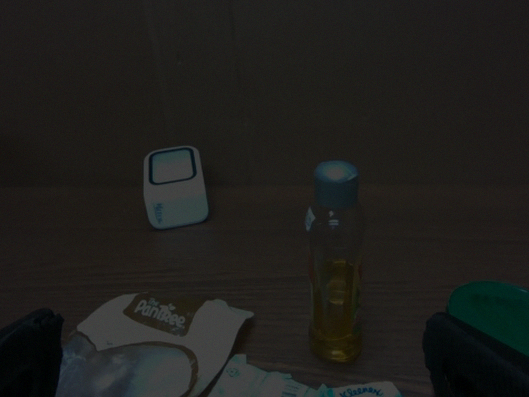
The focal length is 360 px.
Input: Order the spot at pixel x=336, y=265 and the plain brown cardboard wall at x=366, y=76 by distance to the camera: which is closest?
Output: spot at pixel x=336, y=265
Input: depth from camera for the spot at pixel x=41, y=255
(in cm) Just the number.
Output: 49.8
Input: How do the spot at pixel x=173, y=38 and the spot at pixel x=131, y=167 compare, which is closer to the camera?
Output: spot at pixel x=173, y=38
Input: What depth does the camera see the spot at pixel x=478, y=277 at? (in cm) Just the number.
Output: 38.1
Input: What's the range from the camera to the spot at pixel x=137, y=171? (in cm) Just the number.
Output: 70.3
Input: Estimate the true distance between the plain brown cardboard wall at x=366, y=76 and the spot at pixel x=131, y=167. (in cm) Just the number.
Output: 46.2
